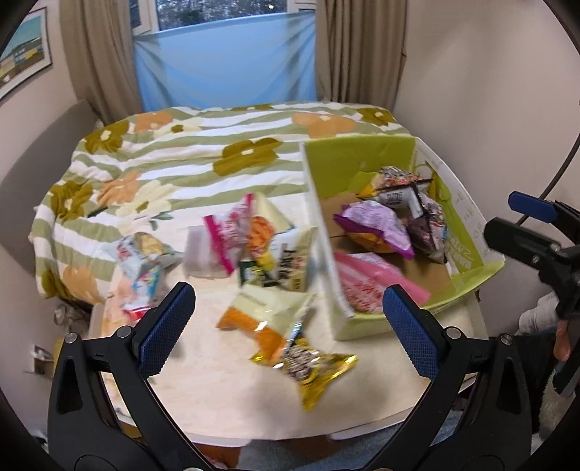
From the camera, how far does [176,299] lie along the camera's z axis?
0.089 m

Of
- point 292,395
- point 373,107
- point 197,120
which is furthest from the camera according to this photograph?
point 373,107

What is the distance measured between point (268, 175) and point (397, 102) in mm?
1118

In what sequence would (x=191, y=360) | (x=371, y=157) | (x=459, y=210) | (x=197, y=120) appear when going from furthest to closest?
(x=197, y=120)
(x=371, y=157)
(x=459, y=210)
(x=191, y=360)

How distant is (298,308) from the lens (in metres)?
0.266

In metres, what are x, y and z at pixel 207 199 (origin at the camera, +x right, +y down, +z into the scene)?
(-0.281, -0.075, 0.716)

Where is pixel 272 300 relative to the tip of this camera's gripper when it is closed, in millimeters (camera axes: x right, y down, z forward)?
(-22, 60, 128)

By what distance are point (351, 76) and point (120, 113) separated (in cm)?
156.7

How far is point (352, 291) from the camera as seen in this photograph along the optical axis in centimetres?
25.3

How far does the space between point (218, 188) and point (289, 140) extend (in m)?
0.373

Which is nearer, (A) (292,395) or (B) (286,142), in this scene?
(A) (292,395)

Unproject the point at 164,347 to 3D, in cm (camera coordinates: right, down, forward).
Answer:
(-5.2, 5.1, 7.0)

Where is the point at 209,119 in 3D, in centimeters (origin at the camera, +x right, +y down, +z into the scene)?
(-43.1, -54.5, 104.3)

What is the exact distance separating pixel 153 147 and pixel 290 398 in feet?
3.677

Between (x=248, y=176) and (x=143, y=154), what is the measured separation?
0.622 m

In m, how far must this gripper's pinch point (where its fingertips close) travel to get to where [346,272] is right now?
0.138

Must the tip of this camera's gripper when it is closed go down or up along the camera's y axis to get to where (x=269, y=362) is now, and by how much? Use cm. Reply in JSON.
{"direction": "down", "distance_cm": 13.1}

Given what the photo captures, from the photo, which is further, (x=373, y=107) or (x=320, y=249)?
(x=373, y=107)

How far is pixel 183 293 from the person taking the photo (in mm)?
95

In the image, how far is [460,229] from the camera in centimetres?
29.6

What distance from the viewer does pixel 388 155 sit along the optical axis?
41.4 cm

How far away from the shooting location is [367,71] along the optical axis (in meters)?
1.187

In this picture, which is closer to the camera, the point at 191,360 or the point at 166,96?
the point at 191,360

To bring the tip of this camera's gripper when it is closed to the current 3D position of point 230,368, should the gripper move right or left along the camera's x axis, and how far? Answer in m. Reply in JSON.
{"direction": "left", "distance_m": 0.084}

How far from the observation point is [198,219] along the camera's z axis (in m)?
0.434

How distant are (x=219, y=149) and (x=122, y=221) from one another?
504mm

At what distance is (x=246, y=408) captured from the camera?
0.218 m
